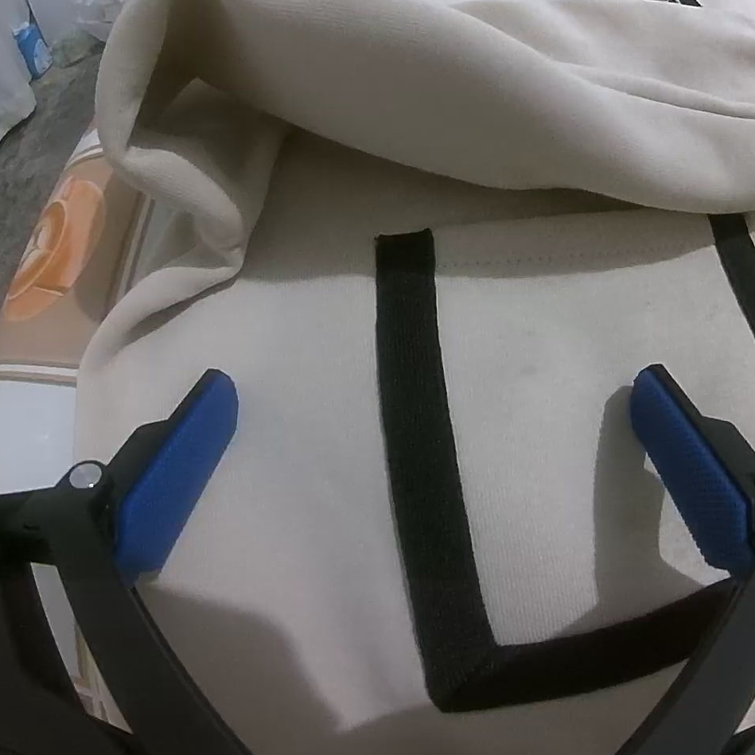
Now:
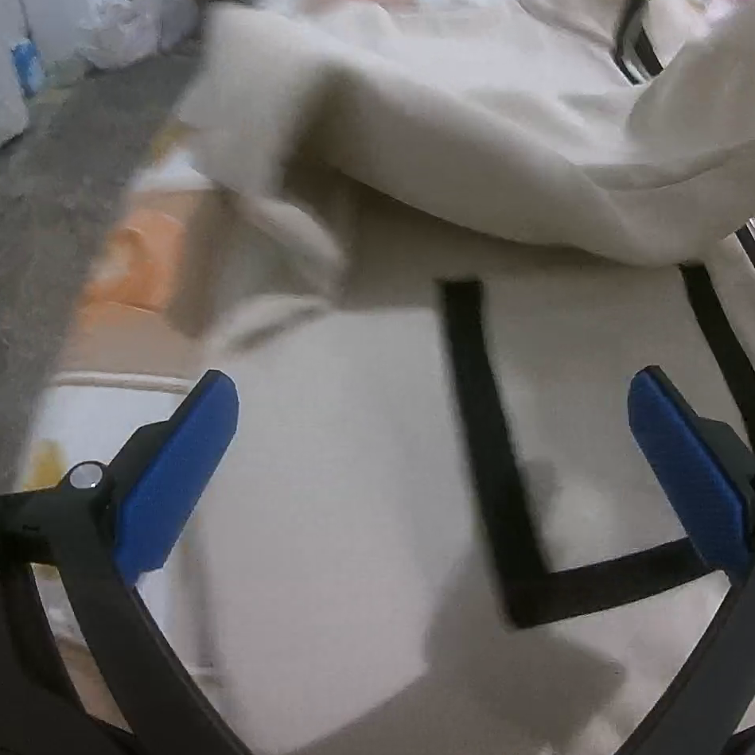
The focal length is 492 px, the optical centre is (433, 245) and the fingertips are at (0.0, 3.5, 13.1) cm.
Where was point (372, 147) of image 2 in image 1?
[262, 64]
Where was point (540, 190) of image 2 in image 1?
[506, 105]
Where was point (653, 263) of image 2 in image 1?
[673, 204]
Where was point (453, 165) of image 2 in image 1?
[370, 81]
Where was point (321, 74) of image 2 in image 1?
out of view
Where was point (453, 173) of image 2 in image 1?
[373, 92]
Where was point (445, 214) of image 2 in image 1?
[381, 150]
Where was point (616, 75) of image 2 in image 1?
out of view
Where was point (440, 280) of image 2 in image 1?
[380, 238]
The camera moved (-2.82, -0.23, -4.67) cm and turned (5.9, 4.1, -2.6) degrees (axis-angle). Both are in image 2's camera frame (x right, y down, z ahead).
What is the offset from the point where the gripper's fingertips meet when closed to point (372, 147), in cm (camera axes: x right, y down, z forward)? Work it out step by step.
Same point in image 1: (262, 64)
Lens distortion: noticeable, but triangulation still works here
Corrected for the turn = (262, 64) rotated by (-5.9, -4.1, 2.6) degrees = (235, 107)
Disparity in x = 235 − 372 = -137 px
Pixels from centre = 235 − 433 = -198 px
Depth = (focal length × move right − pixels from centre × move ahead) ÷ disparity = (492 × (-2.82) − (-198) × (-4.67)) ÷ (-137) = (-1387.44 − 924.66) ÷ (-137) = -2312.1 ÷ (-137) = 16.9 cm
Right of the camera = (x − centre x) × depth ÷ focal length = (372 − 433) × 16.9 ÷ 492 = -2.1 cm
Down from the camera = (y − centre y) × depth ÷ focal length = (147 − 245) × 16.9 ÷ 492 = -3.4 cm
Offset = (right, down, depth) − fingertips = (-2.1, -3.4, 16.9) − (0.0, 3.5, 13.1) = (-2.1, -6.9, 3.8) cm
If I closed now, would that point be between the fingertips? no
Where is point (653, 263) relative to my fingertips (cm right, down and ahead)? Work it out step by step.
Same point in image 1: (673, 204)
Lens distortion: too large to triangulate
Estimated depth ≈ 18.2 cm
Right of the camera ≈ 8.8 cm
Down from the camera ≈ 0.7 cm
Offset = (right, down, depth) − fingertips = (8.8, 0.7, 18.2) − (0.0, 3.5, 13.1) = (8.8, -2.8, 5.1) cm
If I closed now, would that point be between the fingertips? no
